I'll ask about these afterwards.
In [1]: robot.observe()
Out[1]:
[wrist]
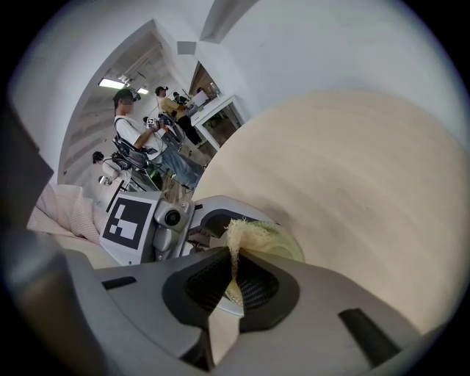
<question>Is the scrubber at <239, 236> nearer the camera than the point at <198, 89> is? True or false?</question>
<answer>True.</answer>
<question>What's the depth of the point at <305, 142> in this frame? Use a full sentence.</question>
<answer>Seen from the camera, the point at <305, 142> lies at a depth of 22.8 cm.</answer>
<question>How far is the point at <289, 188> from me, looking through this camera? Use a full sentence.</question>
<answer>Looking through the camera, the point at <289, 188> is about 20.0 cm away.</answer>
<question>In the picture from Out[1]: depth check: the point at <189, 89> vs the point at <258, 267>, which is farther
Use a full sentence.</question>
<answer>As for the point at <189, 89> and the point at <258, 267>, the farther away is the point at <189, 89>.</answer>
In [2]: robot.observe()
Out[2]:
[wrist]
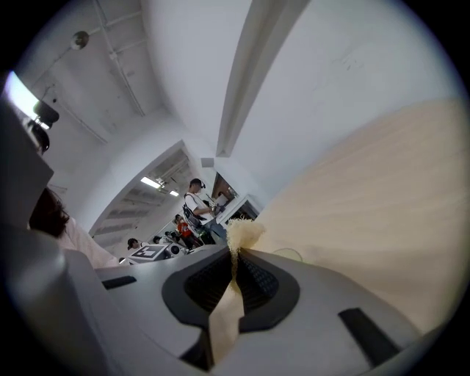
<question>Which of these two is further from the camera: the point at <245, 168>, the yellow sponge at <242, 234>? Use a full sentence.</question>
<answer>Between the point at <245, 168> and the yellow sponge at <242, 234>, the greater distance from the camera belongs to the point at <245, 168>.</answer>
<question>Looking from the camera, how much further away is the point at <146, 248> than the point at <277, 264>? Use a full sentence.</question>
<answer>In this image, the point at <146, 248> is behind the point at <277, 264> by roughly 9.9 cm.</answer>
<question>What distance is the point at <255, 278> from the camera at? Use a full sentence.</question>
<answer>The depth of the point at <255, 278> is 7.3 cm.</answer>
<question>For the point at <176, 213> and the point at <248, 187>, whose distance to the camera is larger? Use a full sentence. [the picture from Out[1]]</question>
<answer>Comparing the point at <176, 213> with the point at <248, 187>, the object at greater depth is the point at <248, 187>.</answer>
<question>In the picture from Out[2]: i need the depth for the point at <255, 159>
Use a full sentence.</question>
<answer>The photo places the point at <255, 159> at a depth of 110.3 cm.</answer>
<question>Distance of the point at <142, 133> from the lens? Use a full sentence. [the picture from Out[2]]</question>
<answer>The camera sees the point at <142, 133> at a depth of 134.9 cm.</answer>
